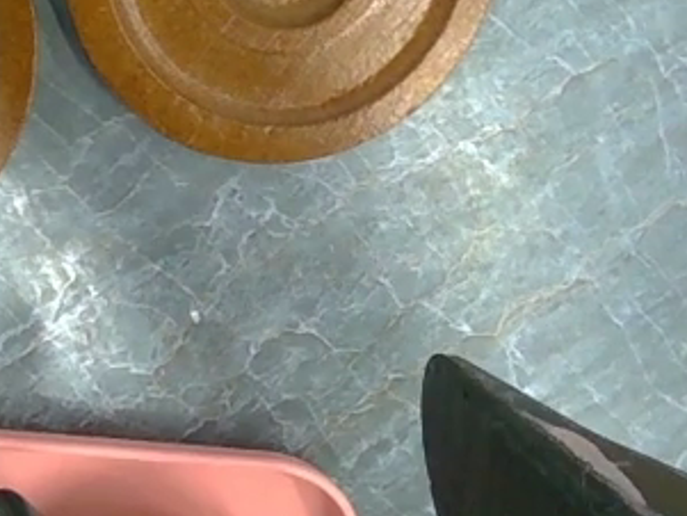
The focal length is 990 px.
Using depth, how far is the spot at <49, 295> from the spot at <236, 364>? In m, please. No need to be exact.
approx. 0.06 m
What's the distance from my viewpoint to the spot at <49, 295>? In m, please. No need to be exact.
approx. 0.26 m
The spot at <523, 288> is how far from the camera? In m, please. No need to be exact.
approx. 0.31 m
Estimate the camera's range to the spot at <106, 325>. In m, please. No need to be exact.
approx. 0.27 m
Along the viewing direction, how far away is the spot at <364, 117>? In m, please. No need to be exact.
approx. 0.26 m
Depth reading at the spot at <574, 199>? In m, please. No need to be exact.
approx. 0.30 m
